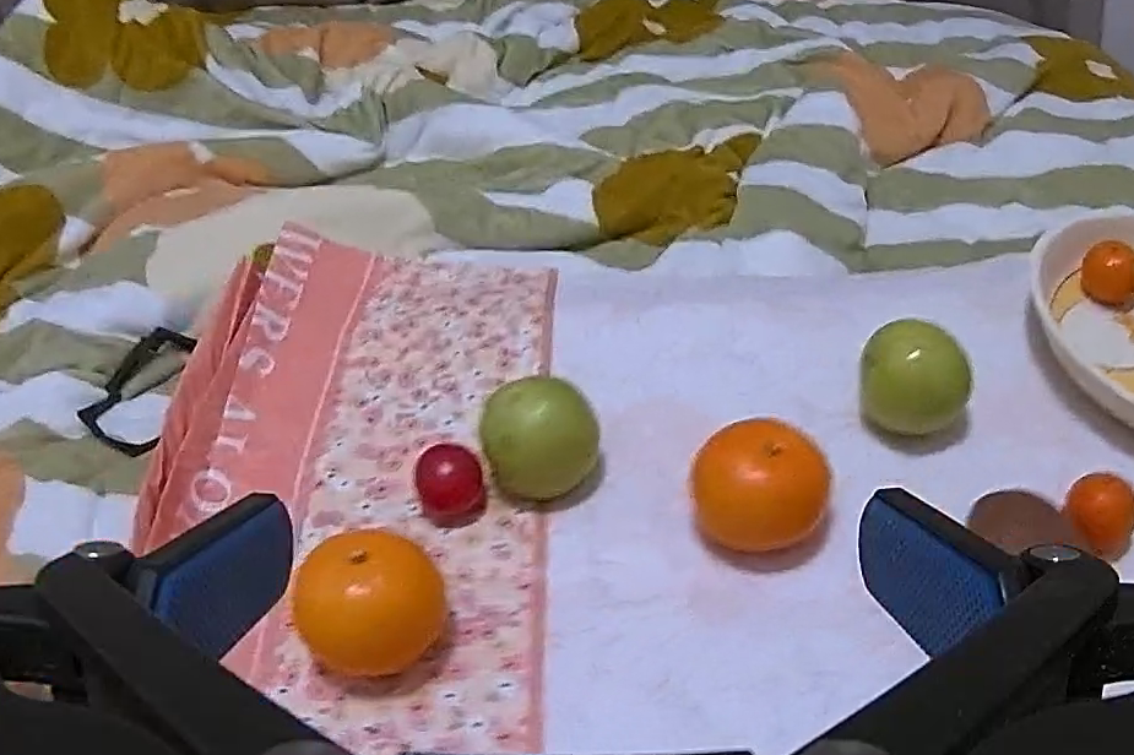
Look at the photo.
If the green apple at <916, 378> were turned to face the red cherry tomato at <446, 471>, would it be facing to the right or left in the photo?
left

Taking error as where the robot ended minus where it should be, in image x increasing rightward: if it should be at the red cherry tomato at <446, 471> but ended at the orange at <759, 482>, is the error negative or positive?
positive

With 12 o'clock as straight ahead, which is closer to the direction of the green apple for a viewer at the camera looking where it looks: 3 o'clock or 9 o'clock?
3 o'clock

